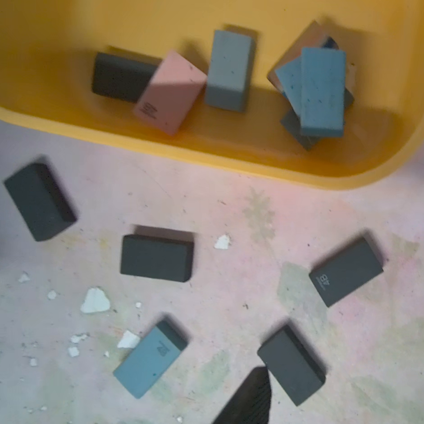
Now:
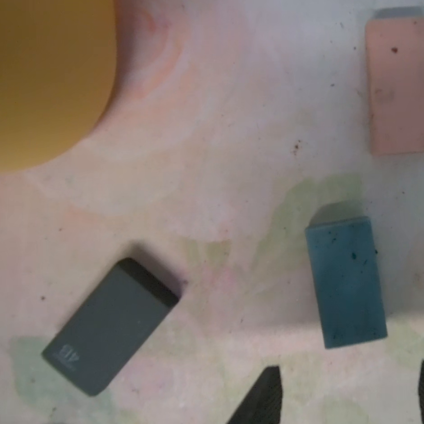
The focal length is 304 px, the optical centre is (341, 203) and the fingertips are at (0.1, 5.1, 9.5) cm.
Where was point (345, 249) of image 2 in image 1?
out of view
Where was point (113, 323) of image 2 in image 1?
[351, 270]
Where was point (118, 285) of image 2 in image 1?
[361, 249]
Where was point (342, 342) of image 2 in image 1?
out of view
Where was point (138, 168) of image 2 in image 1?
[382, 190]
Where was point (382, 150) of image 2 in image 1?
out of view
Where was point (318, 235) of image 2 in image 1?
out of view
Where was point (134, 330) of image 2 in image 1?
[361, 278]
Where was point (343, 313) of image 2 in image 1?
out of view
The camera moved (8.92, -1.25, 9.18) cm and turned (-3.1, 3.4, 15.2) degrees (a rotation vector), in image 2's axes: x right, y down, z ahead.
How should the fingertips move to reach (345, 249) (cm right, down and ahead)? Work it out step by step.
In image 1: out of view, so can't triangulate
Estimated depth ≈ 11.4 cm
Right of the camera = (x − centre x) × depth / focal length = (345 − 341) × 11.4 / 304 = 0.1 cm
Down from the camera = (y − centre y) × depth / focal length = (249 − 203) × 11.4 / 304 = 1.7 cm
From the fingertips = (right, down, depth) − fingertips = (0.1, 1.7, 11.4) − (0.1, 5.1, 9.5) = (0.0, -3.4, 1.9) cm
Between the fingers? no
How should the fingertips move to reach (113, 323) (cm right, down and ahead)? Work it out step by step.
In image 1: (351, 270)
Lens distortion: small
Corrected for the turn = (351, 270) rotated by (3.1, -3.4, -15.2) degrees = (348, 250)
Shift in x = 348 − 113 = 235 px
Pixels from centre = 348 − 341 = 7 px
Depth = (focal length × move right − pixels from centre × move ahead) / shift = (304 × 8.92 − 7 × 9.18) / 235 = (2711.68 − 64.26) / 235 = 2647.42 / 235 = 11.3 cm
Right of the camera ≈ -8.5 cm
Down from the camera ≈ 4.2 cm
From the fingertips = (right, down, depth) − fingertips = (-8.5, 4.2, 11.3) − (0.1, 5.1, 9.5) = (-8.6, -0.9, 1.8) cm
Between the fingers? no
